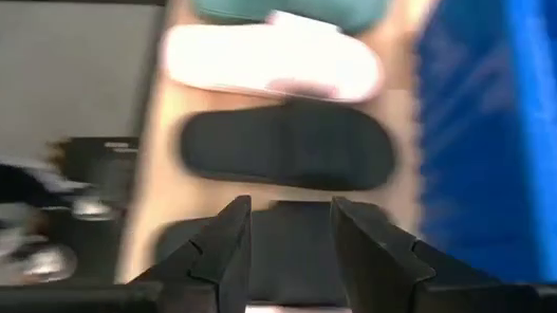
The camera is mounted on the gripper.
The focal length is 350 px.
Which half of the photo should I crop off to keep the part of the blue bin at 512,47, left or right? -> left
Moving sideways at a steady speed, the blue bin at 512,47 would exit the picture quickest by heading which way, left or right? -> right
